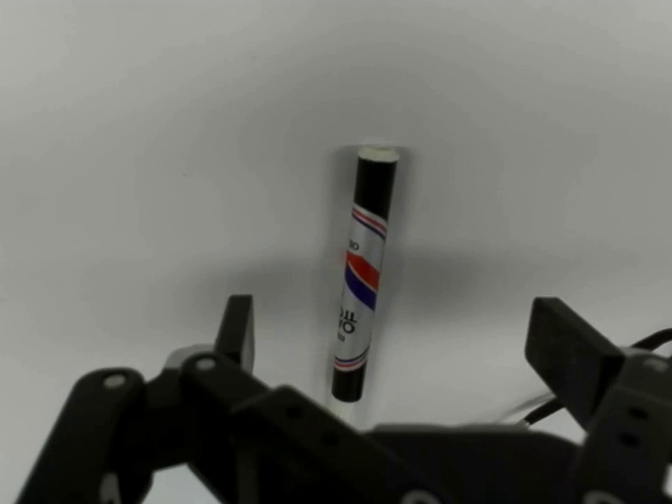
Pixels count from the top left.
Judging by the image, how wide do you think the marker is in centimetres?
1.5 centimeters
From this vantage point, how far off is the marker?
A) 5.5 centimeters
B) 20.0 centimeters
C) 13.0 centimeters
D) 8.5 centimeters
B
